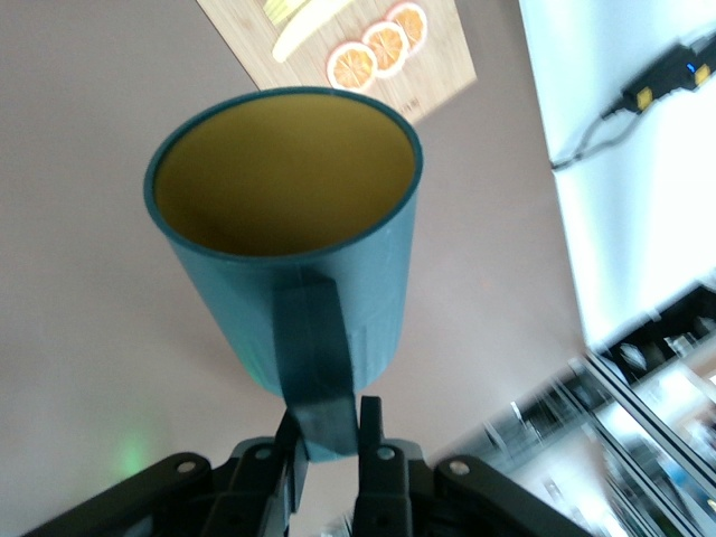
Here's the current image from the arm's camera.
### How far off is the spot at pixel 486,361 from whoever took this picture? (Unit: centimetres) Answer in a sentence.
The spot at pixel 486,361 sits 107.5 centimetres from the camera.

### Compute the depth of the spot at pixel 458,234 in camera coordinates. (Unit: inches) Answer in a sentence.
The camera is separated from the spot at pixel 458,234 by 29.6 inches.

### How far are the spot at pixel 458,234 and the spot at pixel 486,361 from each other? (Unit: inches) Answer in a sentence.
The direct distance between the spot at pixel 458,234 and the spot at pixel 486,361 works out to 17.9 inches.

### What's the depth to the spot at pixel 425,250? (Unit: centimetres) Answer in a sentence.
The camera sees the spot at pixel 425,250 at a depth of 74.4 centimetres.

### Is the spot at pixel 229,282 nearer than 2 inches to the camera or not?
Nope

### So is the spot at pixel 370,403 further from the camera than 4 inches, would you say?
Yep

